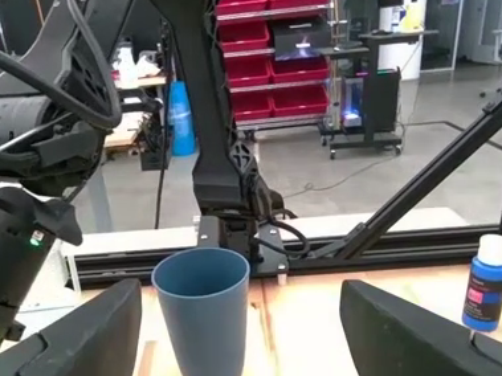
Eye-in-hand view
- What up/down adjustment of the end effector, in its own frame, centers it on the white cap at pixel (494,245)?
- 4.1 inches down
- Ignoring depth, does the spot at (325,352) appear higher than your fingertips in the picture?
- no
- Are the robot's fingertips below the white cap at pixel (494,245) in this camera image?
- yes
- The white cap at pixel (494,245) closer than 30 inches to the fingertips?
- yes
